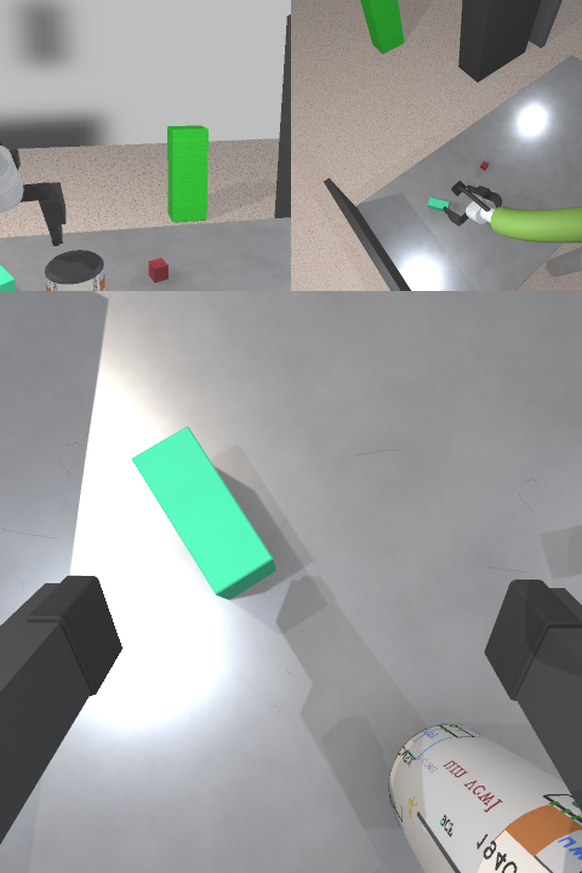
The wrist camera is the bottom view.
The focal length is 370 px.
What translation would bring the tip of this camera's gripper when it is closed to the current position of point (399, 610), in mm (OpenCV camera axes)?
(58, 7, 111)

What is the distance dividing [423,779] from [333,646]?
0.08 m

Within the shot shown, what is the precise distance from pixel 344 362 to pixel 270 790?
9.84 inches

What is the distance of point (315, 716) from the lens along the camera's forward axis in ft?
0.67

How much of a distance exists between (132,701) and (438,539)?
0.19 metres

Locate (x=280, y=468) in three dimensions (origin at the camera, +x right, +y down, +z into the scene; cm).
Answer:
(-0.6, -6.7, 22.0)

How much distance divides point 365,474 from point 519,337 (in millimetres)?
134

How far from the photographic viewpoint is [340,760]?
0.661 feet

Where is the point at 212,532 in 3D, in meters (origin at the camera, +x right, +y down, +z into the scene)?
(-0.036, -0.023, 0.174)

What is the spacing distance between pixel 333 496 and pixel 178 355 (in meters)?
0.13

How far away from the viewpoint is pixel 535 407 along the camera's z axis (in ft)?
0.74

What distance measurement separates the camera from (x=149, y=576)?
21.2cm

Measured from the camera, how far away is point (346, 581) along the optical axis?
21.2 centimetres

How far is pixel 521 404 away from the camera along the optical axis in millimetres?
225

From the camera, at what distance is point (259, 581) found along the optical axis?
0.21 metres

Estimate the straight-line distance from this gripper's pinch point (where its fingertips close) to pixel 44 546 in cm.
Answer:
18.4

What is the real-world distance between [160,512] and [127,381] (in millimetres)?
83

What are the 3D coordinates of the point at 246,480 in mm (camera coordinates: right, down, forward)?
(-26, -59, 219)

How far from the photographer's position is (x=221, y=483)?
0.580ft

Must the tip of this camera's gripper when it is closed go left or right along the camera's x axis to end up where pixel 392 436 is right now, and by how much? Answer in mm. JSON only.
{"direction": "right", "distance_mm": 57}

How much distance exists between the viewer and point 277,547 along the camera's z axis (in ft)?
0.70
